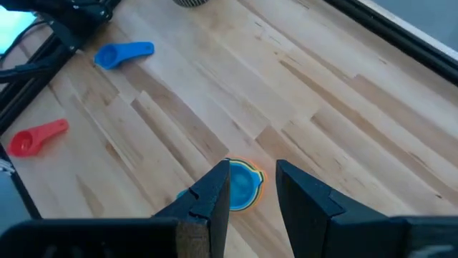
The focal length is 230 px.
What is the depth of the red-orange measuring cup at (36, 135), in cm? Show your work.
Actual size ≈ 4.8 cm
Endpoints: (34, 127), (41, 147)
Apparent size = √((41 - 34)² + (147 - 127)²) = 21 px
Distance from the camera = focal length · actual size / apparent size = 230 · 4.8 / 21 = 52.6 cm
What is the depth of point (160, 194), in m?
0.45
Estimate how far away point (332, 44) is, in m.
0.41
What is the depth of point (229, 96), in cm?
44.4
